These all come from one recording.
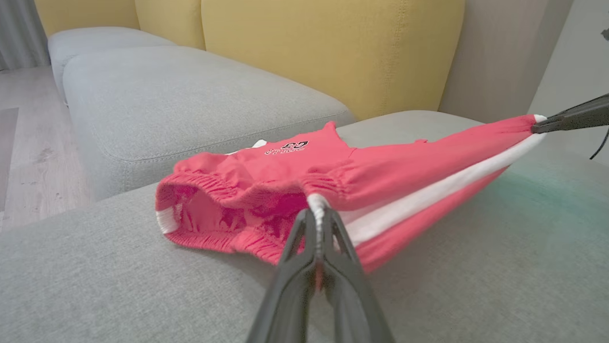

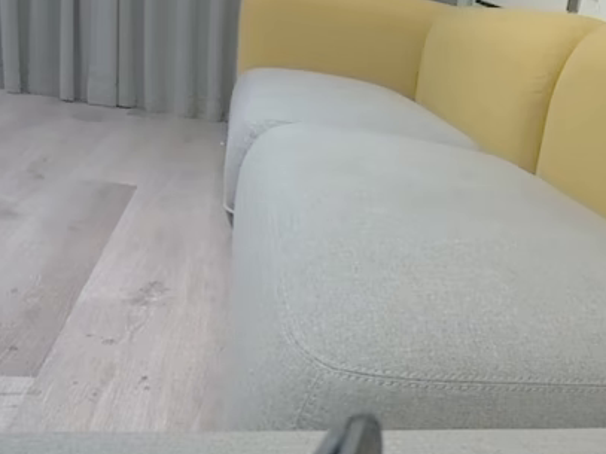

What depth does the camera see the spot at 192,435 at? I'd say 352 mm.
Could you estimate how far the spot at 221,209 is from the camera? Close to 2143 mm.
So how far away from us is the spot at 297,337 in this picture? Estimated at 584 mm.
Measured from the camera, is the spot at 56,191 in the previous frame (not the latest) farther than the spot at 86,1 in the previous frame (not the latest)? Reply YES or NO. NO.
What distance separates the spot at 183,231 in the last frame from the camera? It's roughly 1914 mm from the lens.
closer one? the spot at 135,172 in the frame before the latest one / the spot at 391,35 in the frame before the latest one The spot at 135,172 in the frame before the latest one sits closer.
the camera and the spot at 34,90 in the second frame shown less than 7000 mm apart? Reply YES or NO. YES.
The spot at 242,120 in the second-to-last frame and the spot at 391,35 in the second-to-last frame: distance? Close to 396 mm.
